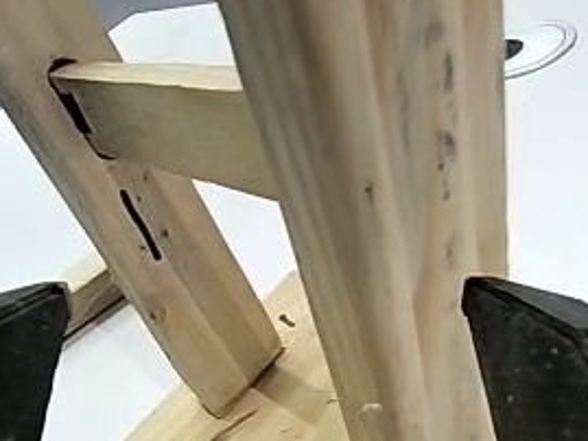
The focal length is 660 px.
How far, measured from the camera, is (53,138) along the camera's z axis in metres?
0.175

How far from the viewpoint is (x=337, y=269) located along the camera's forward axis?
103mm

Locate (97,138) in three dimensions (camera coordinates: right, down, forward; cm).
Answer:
(-5.2, -2.2, 17.4)

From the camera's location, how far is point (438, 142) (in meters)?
0.100

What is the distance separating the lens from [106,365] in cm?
32.4

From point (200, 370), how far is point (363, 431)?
0.342ft

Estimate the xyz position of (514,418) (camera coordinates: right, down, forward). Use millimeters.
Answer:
(28, 26, 86)

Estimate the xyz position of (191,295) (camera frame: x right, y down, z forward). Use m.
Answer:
(-0.034, 0.025, 0.214)

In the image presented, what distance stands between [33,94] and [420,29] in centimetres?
11.4

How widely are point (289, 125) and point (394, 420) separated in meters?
0.061

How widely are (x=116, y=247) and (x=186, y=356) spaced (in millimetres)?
47

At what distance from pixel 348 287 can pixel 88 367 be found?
260mm

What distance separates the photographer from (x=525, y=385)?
83mm

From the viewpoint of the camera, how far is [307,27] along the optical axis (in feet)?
0.268

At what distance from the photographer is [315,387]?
0.225 m

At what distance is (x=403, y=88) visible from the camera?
0.302 ft

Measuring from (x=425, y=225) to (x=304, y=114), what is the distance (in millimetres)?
30

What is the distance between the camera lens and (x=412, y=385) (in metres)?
0.116
